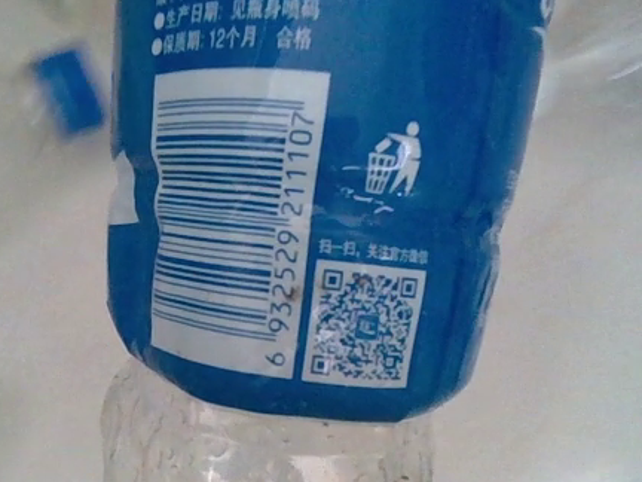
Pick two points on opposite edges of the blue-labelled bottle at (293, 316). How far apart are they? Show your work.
Actual span ≈ 4.8 cm
Opposite edges: (112, 310), (482, 323)
Span in pixels = sqrt((482 - 112)^2 + (323 - 310)^2) = 370 px
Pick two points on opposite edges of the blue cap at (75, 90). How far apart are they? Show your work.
Actual span ≈ 1.6 cm
Opposite edges: (50, 101), (92, 83)
Span in pixels = sqrt((92 - 50)^2 + (101 - 83)^2) = 46 px
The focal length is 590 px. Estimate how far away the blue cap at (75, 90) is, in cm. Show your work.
Distance = focal length * actual span / span in pixels = 590 * 1.6 / 46 = 20.5 cm
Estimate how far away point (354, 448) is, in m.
0.072
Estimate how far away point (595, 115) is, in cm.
25.3
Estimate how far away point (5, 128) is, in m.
0.215
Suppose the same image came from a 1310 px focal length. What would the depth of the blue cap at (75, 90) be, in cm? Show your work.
Distance = focal length * actual span / span in pixels = 1310 * 1.6 / 46 = 45.6 cm
